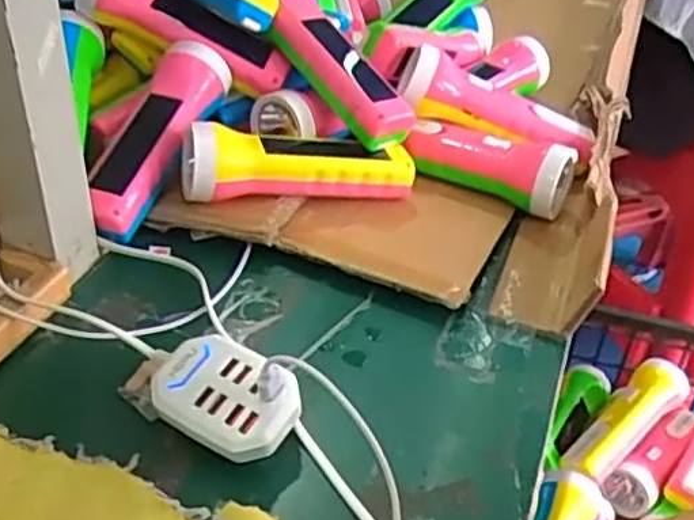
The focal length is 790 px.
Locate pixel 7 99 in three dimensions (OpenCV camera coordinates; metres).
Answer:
(-0.182, -0.086, 0.422)

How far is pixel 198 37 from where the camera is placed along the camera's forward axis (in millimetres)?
574

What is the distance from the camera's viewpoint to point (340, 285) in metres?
0.507

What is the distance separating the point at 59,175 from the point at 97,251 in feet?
0.208

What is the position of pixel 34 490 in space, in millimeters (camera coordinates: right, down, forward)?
(-147, 108, 370)

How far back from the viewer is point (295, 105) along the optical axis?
56.0 centimetres

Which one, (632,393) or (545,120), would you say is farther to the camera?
(632,393)

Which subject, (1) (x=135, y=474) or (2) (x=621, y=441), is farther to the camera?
(2) (x=621, y=441)

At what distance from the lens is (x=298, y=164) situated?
0.534 m

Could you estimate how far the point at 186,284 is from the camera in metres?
0.495

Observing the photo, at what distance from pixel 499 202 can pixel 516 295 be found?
69 mm

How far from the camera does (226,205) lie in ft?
1.745

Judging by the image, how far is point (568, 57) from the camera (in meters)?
0.982

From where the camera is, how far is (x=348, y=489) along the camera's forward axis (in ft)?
1.274

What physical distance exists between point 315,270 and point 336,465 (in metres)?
0.152

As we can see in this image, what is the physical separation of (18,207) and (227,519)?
0.765 ft

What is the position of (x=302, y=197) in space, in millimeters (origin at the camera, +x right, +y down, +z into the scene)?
(-31, -43, 551)

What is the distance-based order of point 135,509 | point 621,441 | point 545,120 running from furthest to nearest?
1. point 621,441
2. point 545,120
3. point 135,509

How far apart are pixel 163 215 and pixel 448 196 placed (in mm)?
206

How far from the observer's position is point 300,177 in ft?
1.769

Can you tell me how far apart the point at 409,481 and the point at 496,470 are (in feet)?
0.153

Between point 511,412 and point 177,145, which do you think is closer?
point 511,412

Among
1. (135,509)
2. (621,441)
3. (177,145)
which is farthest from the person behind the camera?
(621,441)
